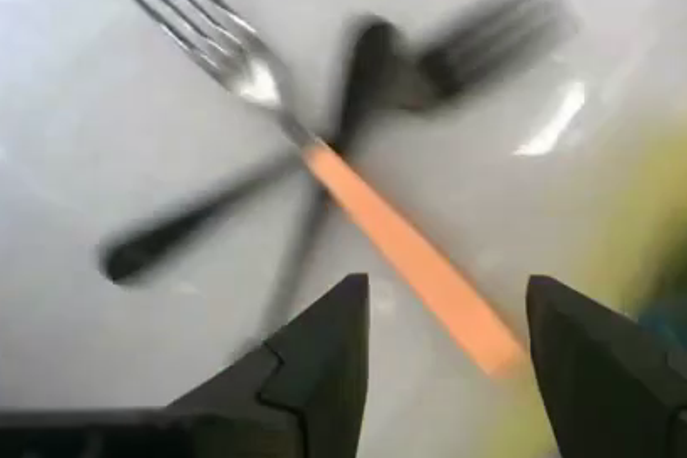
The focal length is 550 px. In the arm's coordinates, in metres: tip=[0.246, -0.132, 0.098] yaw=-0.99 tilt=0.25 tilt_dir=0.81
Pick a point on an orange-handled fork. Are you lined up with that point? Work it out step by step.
Orange-handled fork: at (346, 201)
Going straight down, the gripper lands at: (443, 223)
Gap right in the image ≈ -0.039 m
Gap up in the image ≈ 0.009 m
Image right, in the arm's axes = (cos(yaw), sin(yaw)) = (cos(-0.99), sin(-0.99)) = (0.549, -0.836)
Image up, in the arm's axes = (-sin(yaw), cos(yaw)) = (0.836, 0.549)
Move = gap right × image right + gap up × image up = -0.039 × (0.549, -0.836) + 0.009 × (0.836, 0.549) = (-0.014, 0.038) m
New position = tip + move = (0.246, -0.132) + (-0.014, 0.038) = (0.232, -0.094) m
Distance to move = √((-0.014)² + 0.038²) = 0.040 m
Lined up (within 0.02 m)? 0.040 ≥ 0.02, so no
